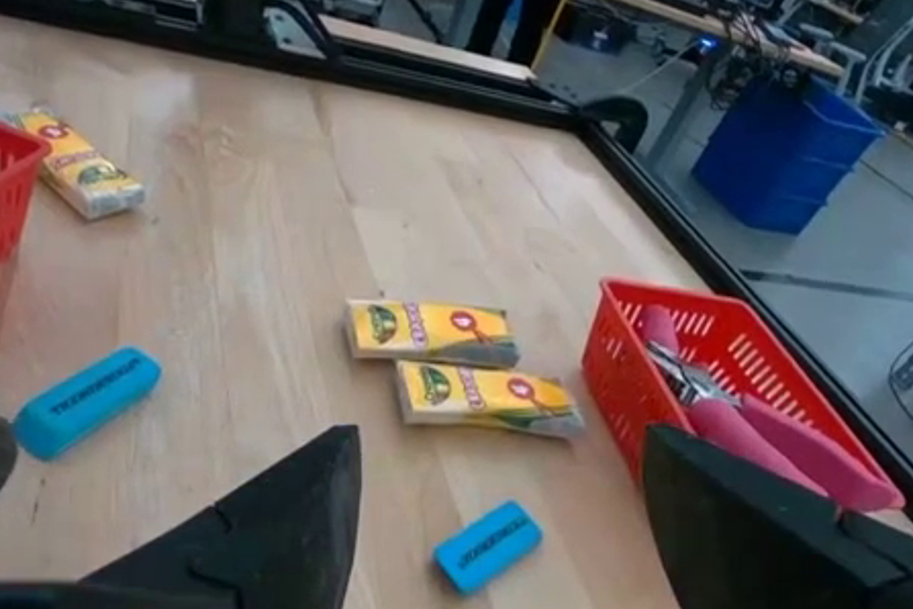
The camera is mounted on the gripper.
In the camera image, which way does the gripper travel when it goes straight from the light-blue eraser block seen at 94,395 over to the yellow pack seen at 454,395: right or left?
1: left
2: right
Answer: 2: right
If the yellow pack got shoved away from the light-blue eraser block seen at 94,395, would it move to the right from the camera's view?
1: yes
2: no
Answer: 1: yes
